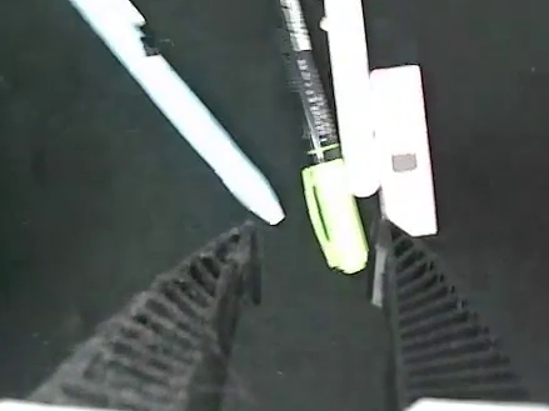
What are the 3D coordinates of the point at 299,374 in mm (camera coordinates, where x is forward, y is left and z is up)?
(218, -10, -63)

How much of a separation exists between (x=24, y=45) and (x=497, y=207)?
0.602ft

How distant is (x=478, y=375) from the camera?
0.287 feet

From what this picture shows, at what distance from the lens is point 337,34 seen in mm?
200

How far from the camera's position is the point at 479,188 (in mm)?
210

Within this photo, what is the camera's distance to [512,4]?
0.667 ft

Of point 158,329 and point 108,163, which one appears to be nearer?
point 158,329

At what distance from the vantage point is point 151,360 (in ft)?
0.309

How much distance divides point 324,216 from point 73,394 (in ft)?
0.432

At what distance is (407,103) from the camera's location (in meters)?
0.206

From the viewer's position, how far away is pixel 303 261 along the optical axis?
0.214m

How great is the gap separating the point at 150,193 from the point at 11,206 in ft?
0.163

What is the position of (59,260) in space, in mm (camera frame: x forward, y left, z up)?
(213, 78, -20)

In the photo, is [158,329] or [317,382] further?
[317,382]

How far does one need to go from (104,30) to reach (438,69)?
0.122m

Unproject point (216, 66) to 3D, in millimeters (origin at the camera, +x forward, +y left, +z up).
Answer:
(206, 21, 51)

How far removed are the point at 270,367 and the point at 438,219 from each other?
0.084 m

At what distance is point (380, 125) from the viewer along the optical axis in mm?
207

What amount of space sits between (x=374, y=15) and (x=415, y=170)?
6.0cm

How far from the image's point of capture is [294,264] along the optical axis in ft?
0.702

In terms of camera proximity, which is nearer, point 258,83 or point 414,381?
point 414,381
